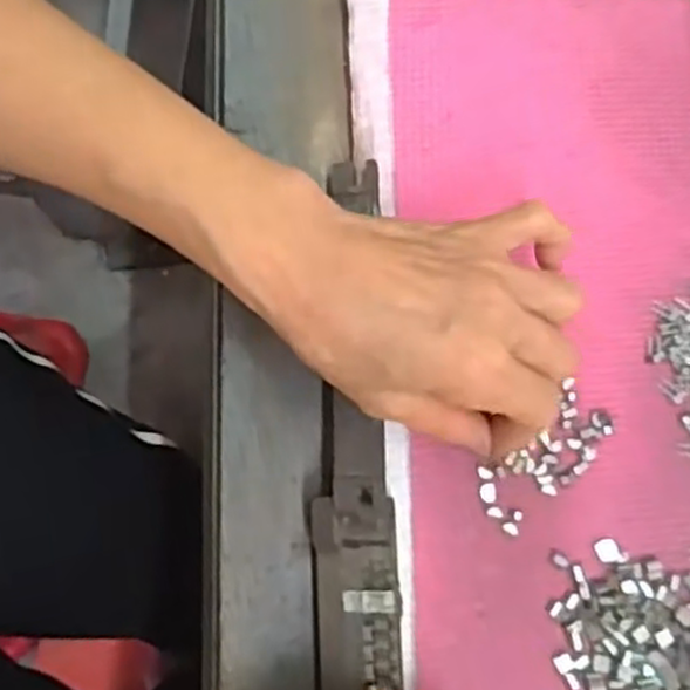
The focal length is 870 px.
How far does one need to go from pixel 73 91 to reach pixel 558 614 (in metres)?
0.287

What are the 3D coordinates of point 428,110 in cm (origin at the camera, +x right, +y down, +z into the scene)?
(3.7, -10.8, 39.6)

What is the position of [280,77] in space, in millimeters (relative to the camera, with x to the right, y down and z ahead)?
(-30, -125, 391)

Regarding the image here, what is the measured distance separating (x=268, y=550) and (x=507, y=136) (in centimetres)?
21.2

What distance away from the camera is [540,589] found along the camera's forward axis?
391 mm

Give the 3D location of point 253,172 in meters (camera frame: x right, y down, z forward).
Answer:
(-0.034, -0.064, 0.313)

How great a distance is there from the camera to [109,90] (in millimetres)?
304

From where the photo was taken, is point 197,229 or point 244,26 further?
point 244,26

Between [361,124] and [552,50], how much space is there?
10.0 centimetres

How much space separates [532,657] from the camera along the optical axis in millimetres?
387

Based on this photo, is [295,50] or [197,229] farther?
[295,50]

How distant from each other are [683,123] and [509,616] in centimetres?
23.8

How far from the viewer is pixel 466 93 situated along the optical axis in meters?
0.401

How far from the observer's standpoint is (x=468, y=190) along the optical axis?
0.398m

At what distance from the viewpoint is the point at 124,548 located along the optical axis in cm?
59.8

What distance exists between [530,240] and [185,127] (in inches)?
5.55

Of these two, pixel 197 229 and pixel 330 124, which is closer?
pixel 197 229

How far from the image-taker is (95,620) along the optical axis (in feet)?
1.940

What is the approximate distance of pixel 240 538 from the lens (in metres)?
0.376

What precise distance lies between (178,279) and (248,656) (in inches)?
29.37

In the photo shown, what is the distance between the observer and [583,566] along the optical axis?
397mm
